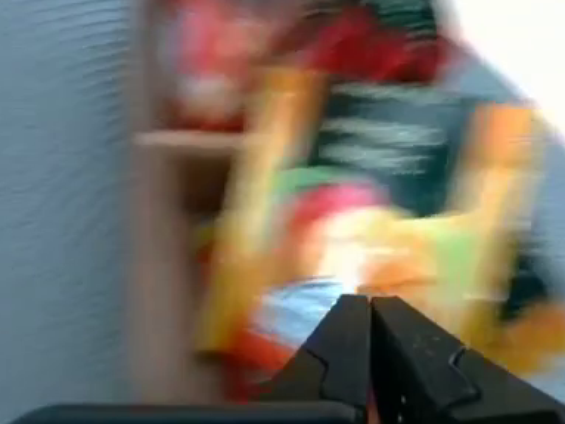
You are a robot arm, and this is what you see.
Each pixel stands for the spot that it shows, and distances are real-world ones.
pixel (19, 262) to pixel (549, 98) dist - 10 inches
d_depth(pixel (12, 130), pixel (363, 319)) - 3 inches
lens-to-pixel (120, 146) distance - 7 inches
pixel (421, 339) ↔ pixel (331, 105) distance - 3 inches
